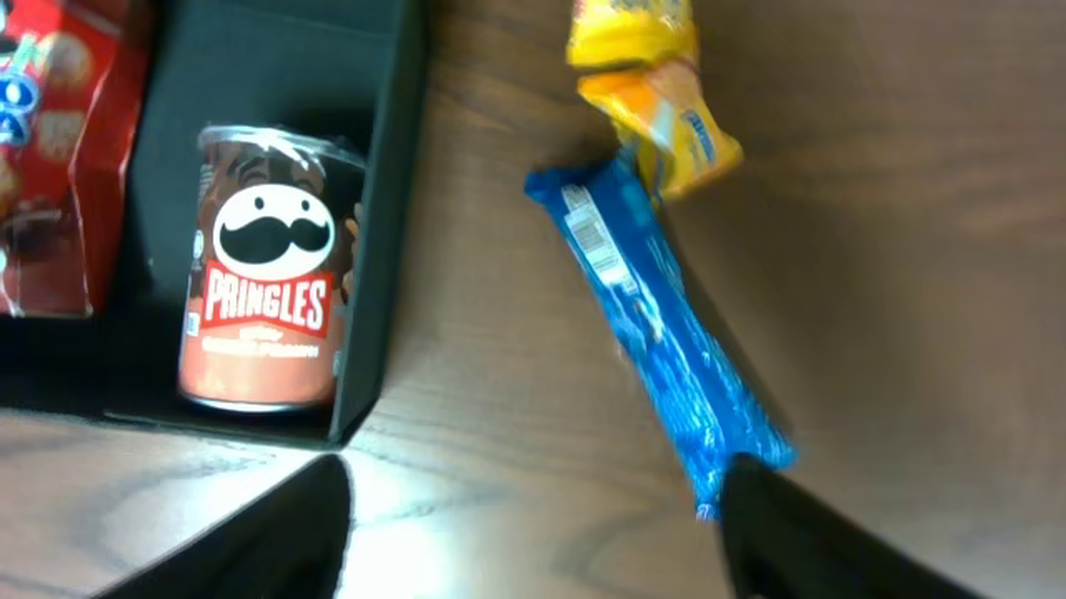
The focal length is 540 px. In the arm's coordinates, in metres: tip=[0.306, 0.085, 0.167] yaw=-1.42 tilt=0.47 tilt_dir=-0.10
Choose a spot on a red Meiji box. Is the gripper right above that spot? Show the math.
Red Meiji box: pixel (72, 42)
Going straight down, the gripper lands at: (484, 376)
Offset right in the picture: about -0.160 m
Offset up in the picture: about 0.135 m
Picture right, in the arm's axes = (cos(yaw), sin(yaw)) = (cos(-1.42), sin(-1.42)) = (0.150, -0.989)
Picture up, in the arm's axes = (-sin(yaw), cos(yaw)) = (0.989, 0.150)
Move = offset right * picture right + offset up * picture up = -0.160 * (0.150, -0.989) + 0.135 * (0.989, 0.150) = (0.110, 0.178) m
Goal = tip + move = (0.306, 0.085) + (0.110, 0.178) = (0.416, 0.263) m
Distance to move = sqrt(0.110^2 + 0.178^2) = 0.209 m
Lined up (within 0.02 m)? 0.209 >= 0.02, so no
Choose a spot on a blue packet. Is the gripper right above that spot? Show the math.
Blue packet: pixel (593, 197)
Going straight down, the gripper lands at: (484, 376)
Offset right in the picture: about 0.046 m
Offset up in the picture: about 0.082 m
Picture right, in the arm's axes = (cos(yaw), sin(yaw)) = (cos(-1.42), sin(-1.42)) = (0.150, -0.989)
Picture up, in the arm's axes = (-sin(yaw), cos(yaw)) = (0.989, 0.150)
Move = offset right * picture right + offset up * picture up = 0.046 * (0.150, -0.989) + 0.082 * (0.989, 0.150) = (0.088, -0.033) m
Goal = tip + move = (0.306, 0.085) + (0.088, -0.033) = (0.394, 0.052) m
Distance to move = sqrt(0.088^2 + (-0.033)^2) = 0.094 m
Lined up (within 0.02 m)? 0.094 >= 0.02, so no
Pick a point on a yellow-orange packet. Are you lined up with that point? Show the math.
Yellow-orange packet: pixel (650, 99)
Going straight down, the gripper lands at: (484, 376)
Offset right in the picture: about 0.072 m
Offset up in the picture: about 0.128 m
Picture right, in the arm's axes = (cos(yaw), sin(yaw)) = (cos(-1.42), sin(-1.42)) = (0.150, -0.989)
Picture up, in the arm's axes = (-sin(yaw), cos(yaw)) = (0.989, 0.150)
Move = offset right * picture right + offset up * picture up = 0.072 * (0.150, -0.989) + 0.128 * (0.989, 0.150) = (0.137, -0.052) m
Goal = tip + move = (0.306, 0.085) + (0.137, -0.052) = (0.443, 0.033) m
Distance to move = sqrt(0.137^2 + (-0.052)^2) = 0.147 m
Lined up (within 0.02 m)? 0.147 >= 0.02, so no
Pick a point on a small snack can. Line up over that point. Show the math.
Small snack can: pixel (272, 273)
Going straight down, the gripper lands at: (484, 376)
Offset right in the picture: about -0.079 m
Offset up in the picture: about 0.045 m
Picture right, in the arm's axes = (cos(yaw), sin(yaw)) = (cos(-1.42), sin(-1.42)) = (0.150, -0.989)
Picture up, in the arm's axes = (-sin(yaw), cos(yaw)) = (0.989, 0.150)
Move = offset right * picture right + offset up * picture up = -0.079 * (0.150, -0.989) + 0.045 * (0.989, 0.150) = (0.033, 0.085) m
Goal = tip + move = (0.306, 0.085) + (0.033, 0.085) = (0.339, 0.170) m
Distance to move = sqrt(0.033^2 + 0.085^2) = 0.091 m
Lined up already (within 0.02 m)? 0.091 >= 0.02, so no
